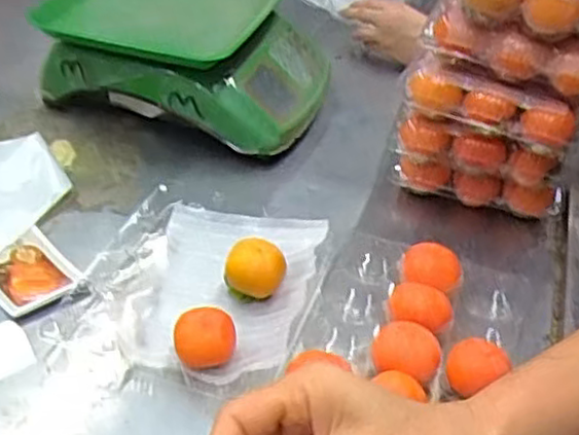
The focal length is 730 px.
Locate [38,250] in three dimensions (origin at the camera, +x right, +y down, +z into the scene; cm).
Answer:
(-23.0, 3.0, 66.7)

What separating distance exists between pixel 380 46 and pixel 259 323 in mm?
549

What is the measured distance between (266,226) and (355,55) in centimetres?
42.6

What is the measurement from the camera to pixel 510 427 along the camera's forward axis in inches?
12.03

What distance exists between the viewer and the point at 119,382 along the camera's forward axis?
543mm

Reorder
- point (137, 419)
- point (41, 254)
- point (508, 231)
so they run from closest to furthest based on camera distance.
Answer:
point (137, 419) < point (41, 254) < point (508, 231)

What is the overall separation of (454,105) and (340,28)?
1.358 feet

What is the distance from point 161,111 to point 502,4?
39.3cm

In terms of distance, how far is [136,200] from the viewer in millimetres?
745

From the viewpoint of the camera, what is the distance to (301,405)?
0.294 m

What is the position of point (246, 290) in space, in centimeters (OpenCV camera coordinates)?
(-3.6, 6.1, 60.5)

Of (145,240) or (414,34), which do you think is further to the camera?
(414,34)

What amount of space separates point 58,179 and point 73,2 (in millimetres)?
242

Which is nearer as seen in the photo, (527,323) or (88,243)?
(527,323)

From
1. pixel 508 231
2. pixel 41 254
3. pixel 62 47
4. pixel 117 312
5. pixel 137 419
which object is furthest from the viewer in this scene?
pixel 62 47

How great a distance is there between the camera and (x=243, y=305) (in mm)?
604

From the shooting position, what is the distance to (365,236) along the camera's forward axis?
0.676 meters

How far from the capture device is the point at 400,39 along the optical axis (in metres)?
1.003

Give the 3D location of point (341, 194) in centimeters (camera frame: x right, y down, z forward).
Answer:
(5.4, -2.3, 74.6)

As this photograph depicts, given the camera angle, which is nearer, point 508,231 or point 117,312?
point 117,312

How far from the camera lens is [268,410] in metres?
0.294

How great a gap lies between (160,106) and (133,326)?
12.49 inches

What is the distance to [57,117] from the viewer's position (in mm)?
860
